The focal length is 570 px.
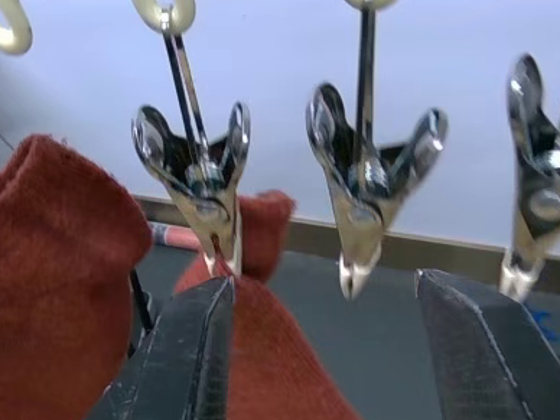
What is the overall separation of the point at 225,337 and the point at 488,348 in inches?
1.47

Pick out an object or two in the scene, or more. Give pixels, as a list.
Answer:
- empty metal clip [361, 198]

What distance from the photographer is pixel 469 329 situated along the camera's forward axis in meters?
0.079

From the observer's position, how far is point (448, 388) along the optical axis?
0.295ft

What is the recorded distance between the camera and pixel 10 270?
17.6 centimetres

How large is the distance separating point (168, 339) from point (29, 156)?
0.117 meters

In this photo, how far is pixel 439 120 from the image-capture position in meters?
0.153

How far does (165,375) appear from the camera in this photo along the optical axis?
0.225 feet

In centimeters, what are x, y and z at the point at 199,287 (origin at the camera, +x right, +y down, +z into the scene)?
(-1.3, 1.2, 9.0)

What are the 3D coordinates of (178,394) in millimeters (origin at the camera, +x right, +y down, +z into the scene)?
(-12, 22, 66)

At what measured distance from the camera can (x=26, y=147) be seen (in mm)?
171

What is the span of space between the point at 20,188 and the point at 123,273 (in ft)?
0.180

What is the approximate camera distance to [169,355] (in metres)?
0.072

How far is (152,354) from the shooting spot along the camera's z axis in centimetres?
7.2
